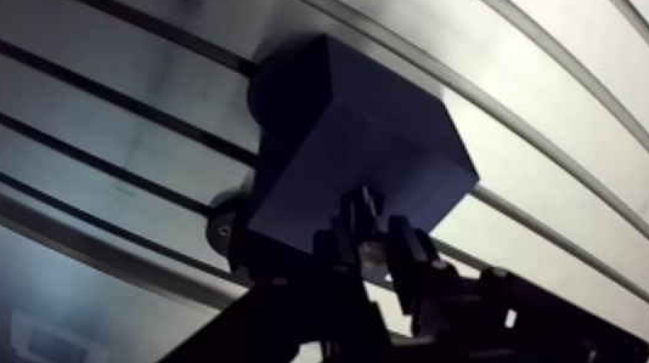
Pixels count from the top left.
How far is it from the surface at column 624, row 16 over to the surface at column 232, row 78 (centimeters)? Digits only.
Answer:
22.8
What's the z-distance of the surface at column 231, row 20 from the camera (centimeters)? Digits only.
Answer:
21.9
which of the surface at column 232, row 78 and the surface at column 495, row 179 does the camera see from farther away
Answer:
surface at column 495, row 179
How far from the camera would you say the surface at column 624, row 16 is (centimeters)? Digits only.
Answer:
21.8
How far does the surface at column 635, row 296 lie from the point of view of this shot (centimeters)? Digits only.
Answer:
37.1
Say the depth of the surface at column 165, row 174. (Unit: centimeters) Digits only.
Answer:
27.3
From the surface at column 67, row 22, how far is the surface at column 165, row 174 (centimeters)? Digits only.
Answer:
11.0
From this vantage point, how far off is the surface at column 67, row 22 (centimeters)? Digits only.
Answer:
21.1
